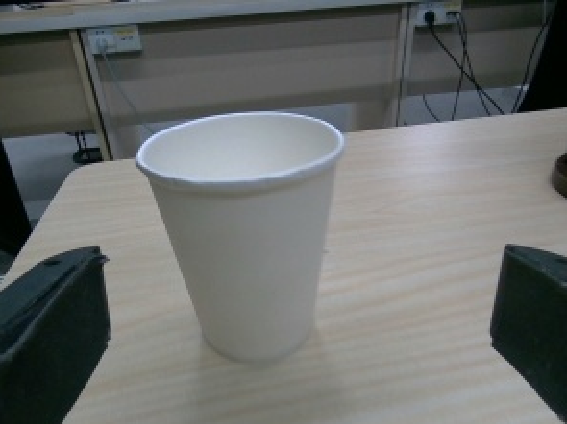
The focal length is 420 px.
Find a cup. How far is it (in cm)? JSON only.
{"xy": [248, 231], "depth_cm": 13.7}
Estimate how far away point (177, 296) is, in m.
0.213
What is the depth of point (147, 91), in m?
1.581
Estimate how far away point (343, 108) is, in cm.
170.0
